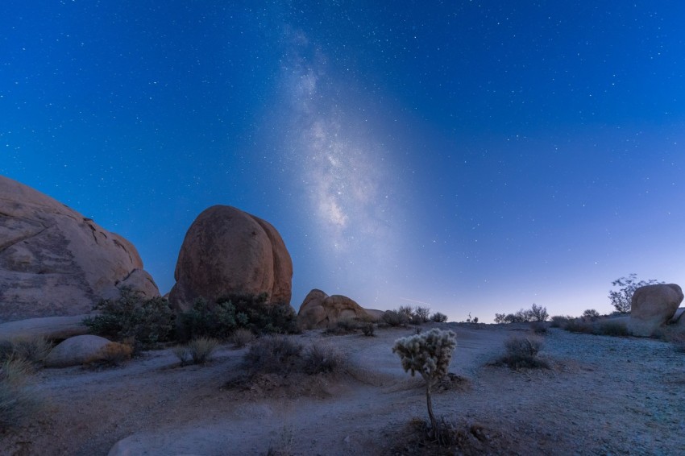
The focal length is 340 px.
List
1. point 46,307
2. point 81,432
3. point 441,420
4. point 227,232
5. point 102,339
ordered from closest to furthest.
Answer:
point 441,420, point 81,432, point 102,339, point 46,307, point 227,232

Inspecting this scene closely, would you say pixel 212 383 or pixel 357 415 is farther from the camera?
pixel 212 383

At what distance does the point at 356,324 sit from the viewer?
619 inches

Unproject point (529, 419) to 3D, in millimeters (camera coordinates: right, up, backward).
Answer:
(2646, -2715, -4840)

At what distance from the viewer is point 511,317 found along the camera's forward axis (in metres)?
27.6

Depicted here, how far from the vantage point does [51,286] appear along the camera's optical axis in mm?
14922

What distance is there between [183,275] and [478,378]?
1578cm

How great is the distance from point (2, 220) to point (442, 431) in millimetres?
20794

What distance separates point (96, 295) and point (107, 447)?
13.7 m

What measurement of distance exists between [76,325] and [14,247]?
278 inches

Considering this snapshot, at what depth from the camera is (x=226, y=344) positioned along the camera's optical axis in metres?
12.1

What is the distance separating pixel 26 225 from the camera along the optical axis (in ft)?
53.6

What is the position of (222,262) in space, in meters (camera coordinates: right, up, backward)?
(-6.19, -1.76, -17.53)

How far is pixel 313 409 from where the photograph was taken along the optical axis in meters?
6.62

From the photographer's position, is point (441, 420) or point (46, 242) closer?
point (441, 420)

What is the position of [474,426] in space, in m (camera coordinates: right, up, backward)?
(1.66, -2.51, -4.30)

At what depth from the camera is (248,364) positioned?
26.9 ft

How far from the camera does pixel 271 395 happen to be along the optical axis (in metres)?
7.17

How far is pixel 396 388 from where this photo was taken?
7551 millimetres

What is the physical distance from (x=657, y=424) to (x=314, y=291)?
22166 mm

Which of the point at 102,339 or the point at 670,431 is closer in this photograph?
the point at 670,431

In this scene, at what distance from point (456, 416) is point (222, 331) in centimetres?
1011

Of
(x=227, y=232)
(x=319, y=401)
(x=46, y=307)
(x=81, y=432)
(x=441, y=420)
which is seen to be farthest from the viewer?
(x=227, y=232)
